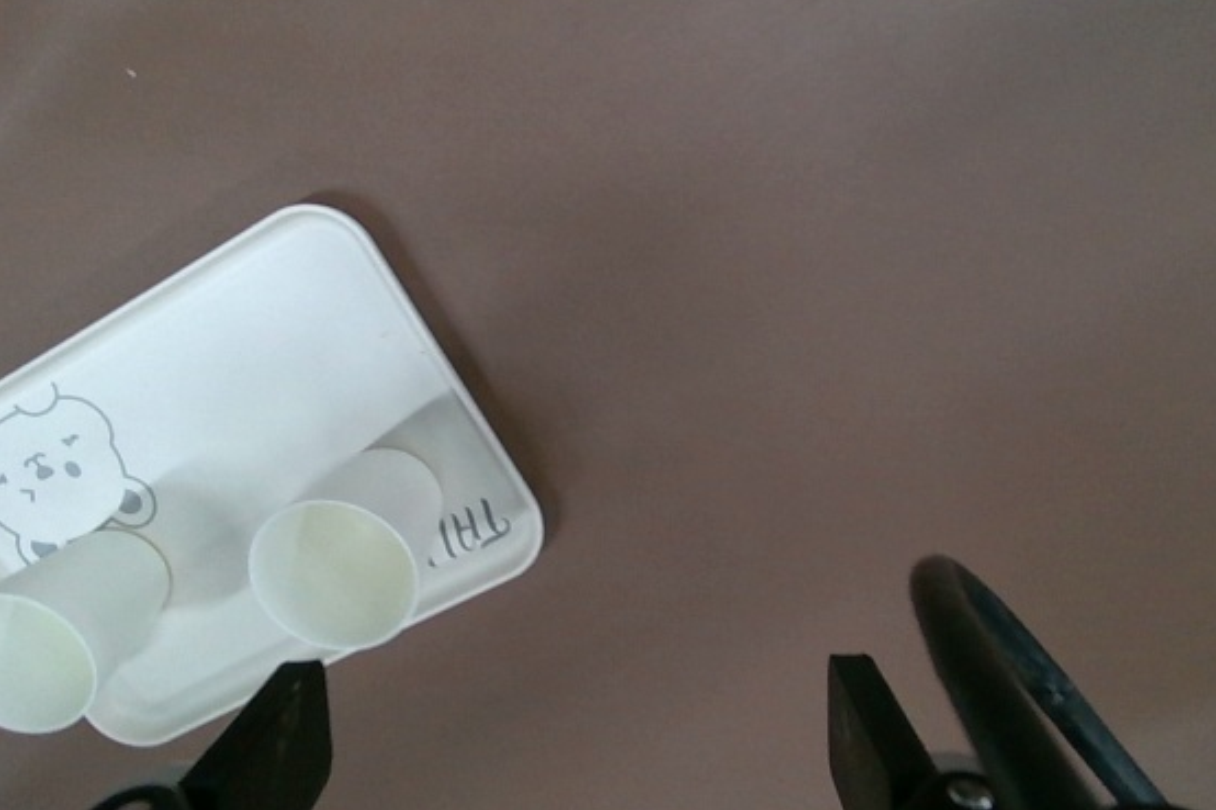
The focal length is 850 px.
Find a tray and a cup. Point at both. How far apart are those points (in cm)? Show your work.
Tray: pixel (284, 356), depth ≈ 43.1 cm
Cup: pixel (29, 646), depth ≈ 39.2 cm
Gap in the image plane ≈ 17.1 cm
Depth gap = 43.1 - 39.2 = 3.9 cm
Straight-line distance = √(gap in the image plane² + depth gap²) = √(17.1² + 3.9²) = 17.5 cm
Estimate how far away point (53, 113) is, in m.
0.402
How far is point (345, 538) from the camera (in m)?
0.404
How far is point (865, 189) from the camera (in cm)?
39.6
